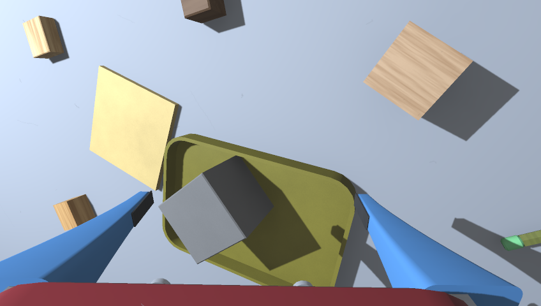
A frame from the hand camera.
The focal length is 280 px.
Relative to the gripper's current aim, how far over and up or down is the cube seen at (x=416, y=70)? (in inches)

3.1 inches right and 2.2 inches up

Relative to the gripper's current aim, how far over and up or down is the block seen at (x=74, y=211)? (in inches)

8.0 inches left and 3.8 inches down

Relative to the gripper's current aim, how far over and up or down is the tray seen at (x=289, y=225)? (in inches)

0.9 inches right and 2.5 inches down

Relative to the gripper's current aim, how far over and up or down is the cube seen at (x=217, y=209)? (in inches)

1.0 inches left and 1.2 inches down

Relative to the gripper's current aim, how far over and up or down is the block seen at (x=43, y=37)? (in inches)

7.9 inches left and 2.9 inches up

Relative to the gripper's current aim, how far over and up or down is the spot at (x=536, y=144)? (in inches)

6.0 inches right and 0.7 inches up

